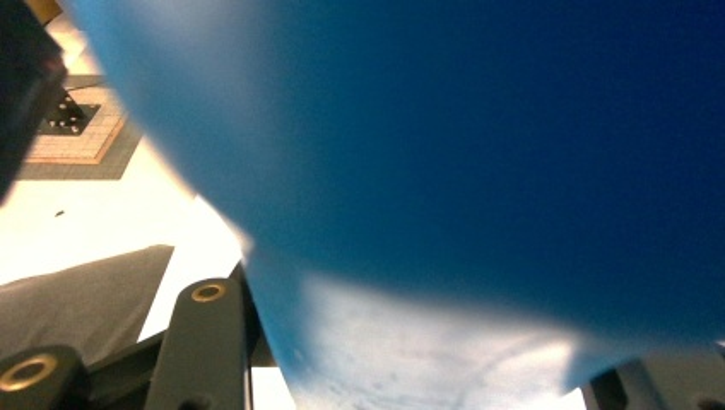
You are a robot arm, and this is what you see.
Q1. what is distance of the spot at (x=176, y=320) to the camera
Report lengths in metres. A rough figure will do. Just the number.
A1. 0.07

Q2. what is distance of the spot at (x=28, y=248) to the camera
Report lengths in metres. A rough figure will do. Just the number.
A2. 1.19

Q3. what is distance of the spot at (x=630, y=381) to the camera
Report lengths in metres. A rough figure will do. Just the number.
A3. 0.06

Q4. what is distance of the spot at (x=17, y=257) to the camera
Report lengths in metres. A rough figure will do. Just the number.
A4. 1.18

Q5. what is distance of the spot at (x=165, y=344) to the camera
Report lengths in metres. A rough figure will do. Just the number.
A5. 0.06

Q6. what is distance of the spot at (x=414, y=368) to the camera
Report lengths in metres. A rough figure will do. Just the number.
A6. 0.07

